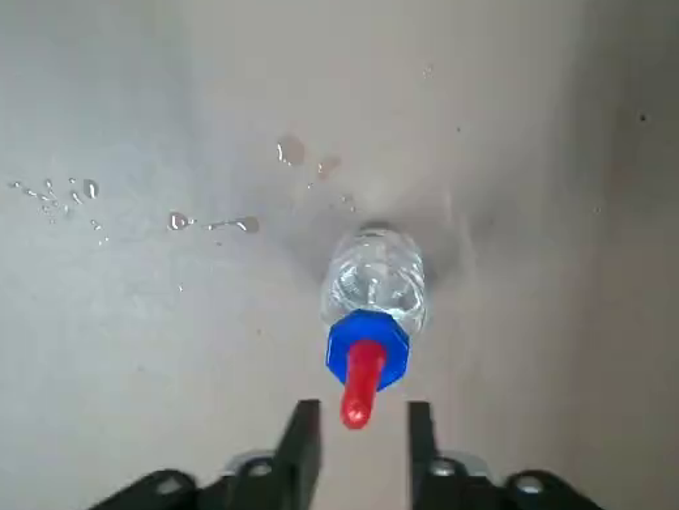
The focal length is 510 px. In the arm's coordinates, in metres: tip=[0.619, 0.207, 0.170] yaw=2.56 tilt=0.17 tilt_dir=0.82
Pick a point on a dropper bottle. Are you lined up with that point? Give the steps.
Dropper bottle: pixel (372, 292)
Spot straight below the gripper: (373, 370)
Gap right in the picture ≈ -0.004 m
Gap up in the picture ≈ 0.011 m
Picture right, in the arm's axes = (cos(yaw), sin(yaw)) = (cos(2.56), sin(2.56)) = (-0.836, 0.549)
Picture up, in the arm's axes = (-sin(yaw), cos(yaw)) = (-0.549, -0.836)
Move = gap right × picture right + gap up × picture up = -0.004 × (-0.836, 0.549) + 0.011 × (-0.549, -0.836) = (-0.003, -0.011) m
New position = tip + move = (0.619, 0.207) + (-0.003, -0.011) = (0.616, 0.196) m
Distance to move = √((-0.003)² + (-0.011)²) = 0.011 m
Lined up (within 0.02 m)? 0.011 < 0.02, so yes
